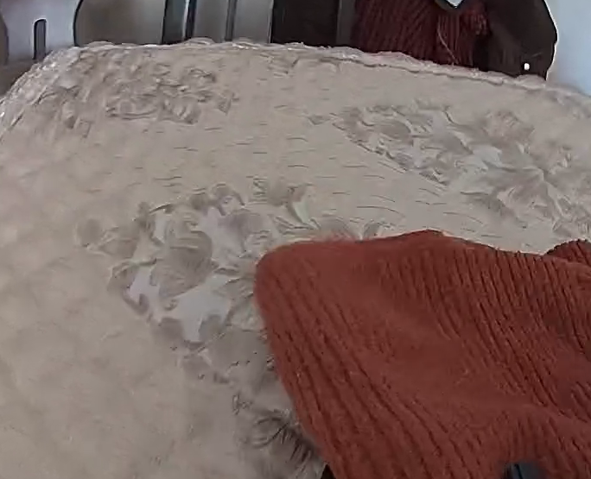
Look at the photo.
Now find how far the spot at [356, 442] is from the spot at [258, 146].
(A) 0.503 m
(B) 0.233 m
(B) 0.233 m
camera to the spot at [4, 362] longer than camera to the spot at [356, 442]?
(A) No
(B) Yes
(B) Yes
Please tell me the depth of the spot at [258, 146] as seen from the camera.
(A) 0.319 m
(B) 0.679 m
(A) 0.319 m
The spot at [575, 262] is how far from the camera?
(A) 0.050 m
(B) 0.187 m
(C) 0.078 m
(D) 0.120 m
(B) 0.187 m
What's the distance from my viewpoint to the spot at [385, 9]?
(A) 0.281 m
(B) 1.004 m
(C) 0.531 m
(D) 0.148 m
(B) 1.004 m
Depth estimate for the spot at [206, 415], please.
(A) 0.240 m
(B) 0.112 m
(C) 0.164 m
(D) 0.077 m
(C) 0.164 m
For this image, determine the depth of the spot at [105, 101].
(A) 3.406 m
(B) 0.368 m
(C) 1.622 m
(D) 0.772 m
(B) 0.368 m
